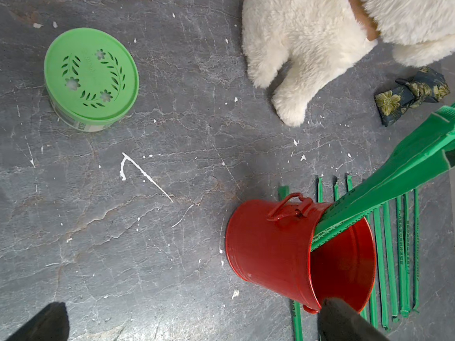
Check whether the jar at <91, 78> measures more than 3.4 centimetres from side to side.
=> yes
